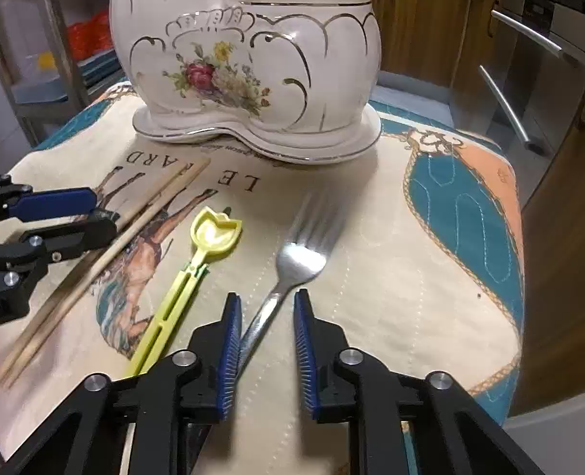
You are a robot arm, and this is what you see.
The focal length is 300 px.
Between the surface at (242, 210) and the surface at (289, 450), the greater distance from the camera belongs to the surface at (242, 210).
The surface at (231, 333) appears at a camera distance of 9 cm.
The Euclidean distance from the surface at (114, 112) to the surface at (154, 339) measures 24 cm.
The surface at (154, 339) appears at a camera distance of 11 cm.
